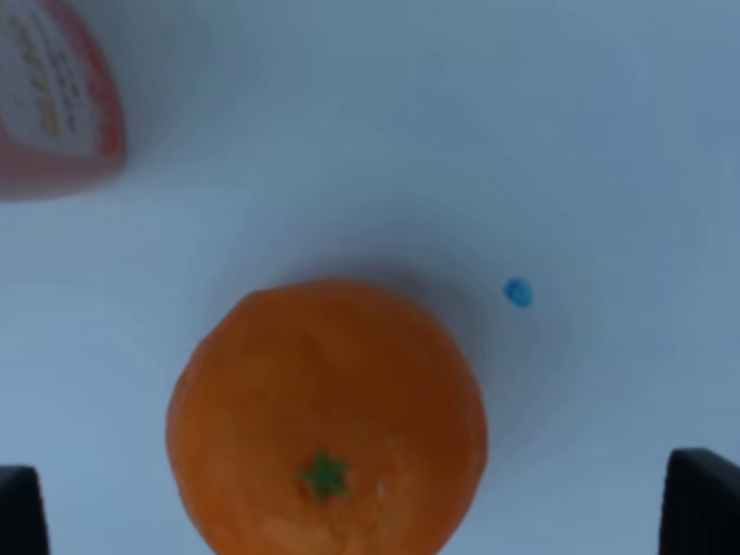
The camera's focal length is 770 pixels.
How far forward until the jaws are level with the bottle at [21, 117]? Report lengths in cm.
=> 6 cm
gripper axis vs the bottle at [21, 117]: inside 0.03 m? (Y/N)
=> N
